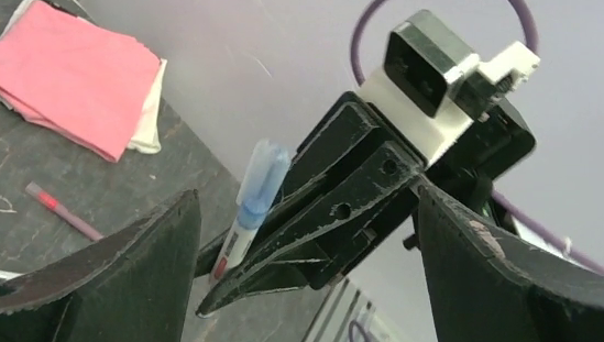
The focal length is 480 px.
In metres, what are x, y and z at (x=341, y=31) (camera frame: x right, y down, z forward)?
(0.062, -0.217, 0.726)

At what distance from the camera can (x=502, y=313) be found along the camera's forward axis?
0.272 ft

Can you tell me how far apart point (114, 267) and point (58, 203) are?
1.789 ft

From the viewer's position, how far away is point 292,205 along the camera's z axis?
24.4 centimetres

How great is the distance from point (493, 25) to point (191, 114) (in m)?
0.523

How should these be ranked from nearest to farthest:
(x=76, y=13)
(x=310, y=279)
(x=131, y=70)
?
(x=310, y=279)
(x=131, y=70)
(x=76, y=13)

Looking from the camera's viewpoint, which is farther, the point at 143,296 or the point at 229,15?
the point at 229,15

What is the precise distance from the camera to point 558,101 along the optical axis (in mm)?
652

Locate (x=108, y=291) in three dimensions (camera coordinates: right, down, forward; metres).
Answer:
(-0.033, 0.020, 0.083)

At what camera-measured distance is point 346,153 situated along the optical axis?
0.248m

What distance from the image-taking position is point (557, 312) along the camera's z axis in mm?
64

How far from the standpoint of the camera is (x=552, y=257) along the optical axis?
91 mm

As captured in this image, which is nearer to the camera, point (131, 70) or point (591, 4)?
point (591, 4)

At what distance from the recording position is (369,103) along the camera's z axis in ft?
0.868

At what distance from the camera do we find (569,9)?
606 millimetres

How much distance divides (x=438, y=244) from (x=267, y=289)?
0.486 feet

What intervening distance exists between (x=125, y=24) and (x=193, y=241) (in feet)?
2.720

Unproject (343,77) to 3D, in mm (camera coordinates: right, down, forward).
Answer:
(67, -149, 749)

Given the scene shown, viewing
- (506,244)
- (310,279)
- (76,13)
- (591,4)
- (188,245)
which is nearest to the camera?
(506,244)

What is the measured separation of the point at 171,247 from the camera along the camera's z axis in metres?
0.117

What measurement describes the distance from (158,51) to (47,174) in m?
0.347

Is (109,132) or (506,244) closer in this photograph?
(506,244)

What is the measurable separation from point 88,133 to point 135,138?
72 millimetres
